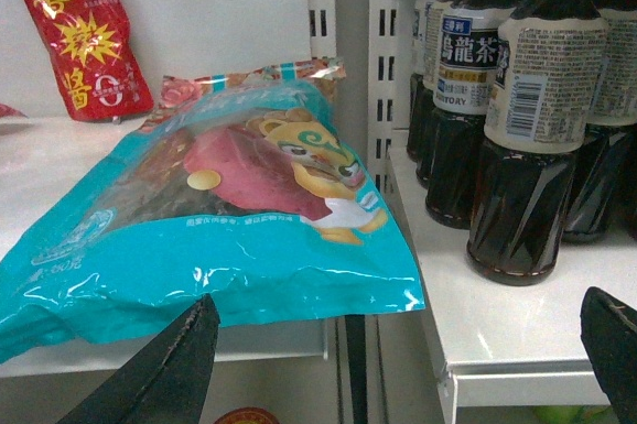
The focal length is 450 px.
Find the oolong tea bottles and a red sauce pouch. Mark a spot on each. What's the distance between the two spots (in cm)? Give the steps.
Oolong tea bottles: pixel (535, 120), depth ≈ 25.8 cm
Red sauce pouch: pixel (84, 42), depth ≈ 45.8 cm
Offset across the image ≈ 40.6 cm
Depth offset = 45.8 - 25.8 = 20.0 cm
Distance = √(offset across the image² + depth offset²) = √(40.6² + 20.0²) = 45.3 cm
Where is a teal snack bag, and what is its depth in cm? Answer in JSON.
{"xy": [205, 229], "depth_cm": 22.1}
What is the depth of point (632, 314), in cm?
8.7
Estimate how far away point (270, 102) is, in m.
0.352
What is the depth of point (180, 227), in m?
0.221
